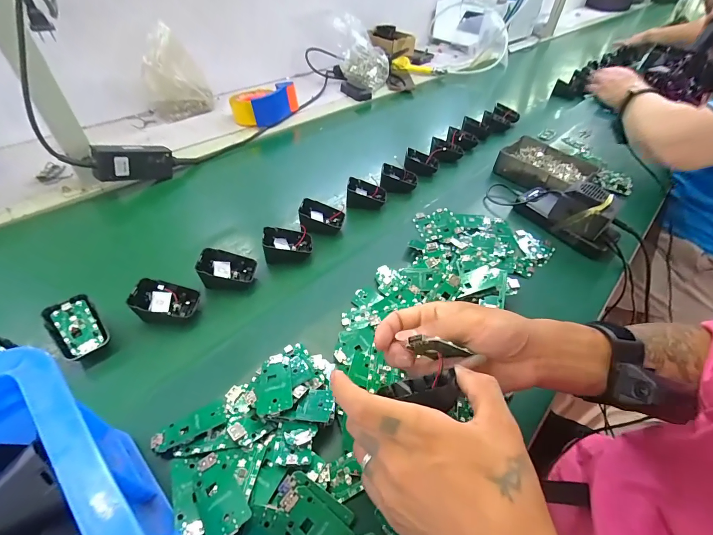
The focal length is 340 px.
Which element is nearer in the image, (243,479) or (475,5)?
(243,479)

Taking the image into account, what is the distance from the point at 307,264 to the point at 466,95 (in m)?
0.996

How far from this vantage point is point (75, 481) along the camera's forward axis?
16.6cm

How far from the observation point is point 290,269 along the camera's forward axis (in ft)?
1.551

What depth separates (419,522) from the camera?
192 mm

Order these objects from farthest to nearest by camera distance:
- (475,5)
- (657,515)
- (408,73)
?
(475,5) > (408,73) > (657,515)

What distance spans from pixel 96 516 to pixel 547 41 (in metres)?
2.106

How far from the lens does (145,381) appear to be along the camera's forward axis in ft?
1.174

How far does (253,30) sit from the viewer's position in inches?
42.32

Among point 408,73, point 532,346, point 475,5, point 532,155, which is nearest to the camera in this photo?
point 532,346

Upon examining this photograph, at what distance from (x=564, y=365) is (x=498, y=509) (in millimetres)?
141

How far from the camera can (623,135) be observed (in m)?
0.716

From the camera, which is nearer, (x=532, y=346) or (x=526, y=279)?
(x=532, y=346)

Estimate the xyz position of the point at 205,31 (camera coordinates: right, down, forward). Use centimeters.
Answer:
(-46.1, -72.5, 103.3)

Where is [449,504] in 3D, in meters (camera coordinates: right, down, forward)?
(0.050, 0.129, 0.183)

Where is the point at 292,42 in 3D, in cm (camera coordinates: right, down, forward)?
(-20.6, -72.6, 108.6)

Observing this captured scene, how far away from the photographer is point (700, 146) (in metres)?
0.570

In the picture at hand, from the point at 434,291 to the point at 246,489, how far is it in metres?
0.283

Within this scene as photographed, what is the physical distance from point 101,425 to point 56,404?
0.116 meters

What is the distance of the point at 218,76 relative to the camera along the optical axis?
112.9 centimetres

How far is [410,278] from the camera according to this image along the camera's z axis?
0.438 metres

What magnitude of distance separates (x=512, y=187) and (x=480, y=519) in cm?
58.6

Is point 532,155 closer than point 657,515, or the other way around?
point 657,515
